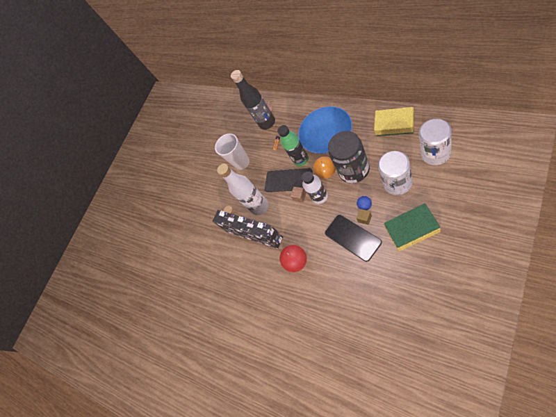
Please determine how far apart the bottle seen at (314, 187) and the cup seen at (235, 155) are.
Around 285 mm.

What's the distance to the can seen at (395, 172) from the camera position?
Estimated at 968 mm.

what is distance of the cup seen at (235, 155) to the camera
Maybe 1203 mm.

So how far away from us is the surface at (427, 313) in this picture?
922 mm from the camera.

